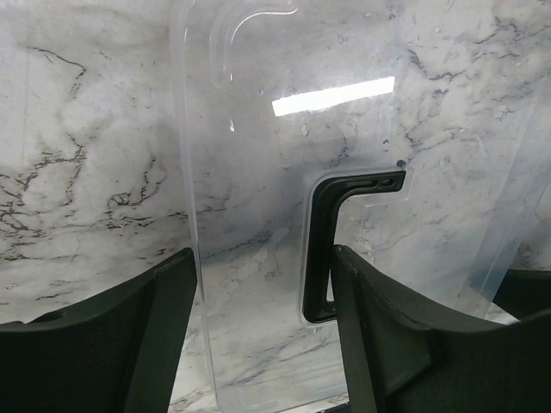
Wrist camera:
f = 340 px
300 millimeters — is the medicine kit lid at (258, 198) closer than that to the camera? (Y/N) Y
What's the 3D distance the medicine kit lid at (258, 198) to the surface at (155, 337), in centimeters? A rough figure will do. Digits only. 7
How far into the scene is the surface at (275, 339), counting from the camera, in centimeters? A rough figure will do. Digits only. 20
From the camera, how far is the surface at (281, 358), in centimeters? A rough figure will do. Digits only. 21
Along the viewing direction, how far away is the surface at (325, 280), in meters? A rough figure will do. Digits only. 0.17
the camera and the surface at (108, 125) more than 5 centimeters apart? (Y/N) Y
